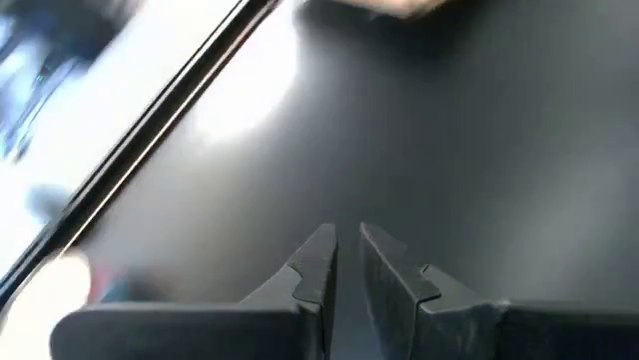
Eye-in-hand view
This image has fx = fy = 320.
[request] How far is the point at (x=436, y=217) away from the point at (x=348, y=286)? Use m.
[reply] Between the point at (x=436, y=217) and the point at (x=348, y=286), the distance is 0.074 m.
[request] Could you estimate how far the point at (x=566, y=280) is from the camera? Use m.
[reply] The distance between the lens and the point at (x=566, y=280) is 0.176 m.
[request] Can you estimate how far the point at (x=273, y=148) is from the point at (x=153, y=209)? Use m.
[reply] The real-world distance between the point at (x=153, y=209) and the point at (x=273, y=148) is approximately 0.133 m.
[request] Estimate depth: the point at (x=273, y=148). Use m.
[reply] The camera's distance to the point at (x=273, y=148) comes out to 0.284 m.
